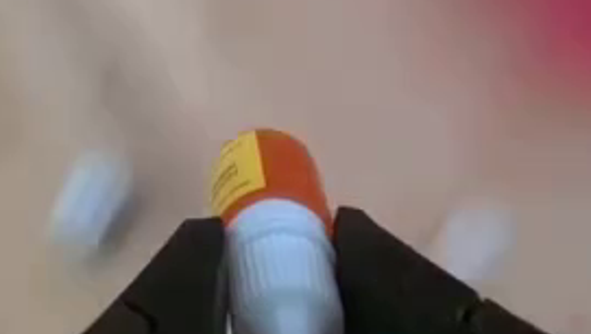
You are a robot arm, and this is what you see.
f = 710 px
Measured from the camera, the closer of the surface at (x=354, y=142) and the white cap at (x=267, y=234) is the white cap at (x=267, y=234).
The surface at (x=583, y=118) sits 27.0 centimeters from the camera.
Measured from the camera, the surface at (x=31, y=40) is 28.0 centimeters away.
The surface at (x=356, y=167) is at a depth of 26.6 centimeters.
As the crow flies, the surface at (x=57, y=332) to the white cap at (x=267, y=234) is 18.3 centimeters.
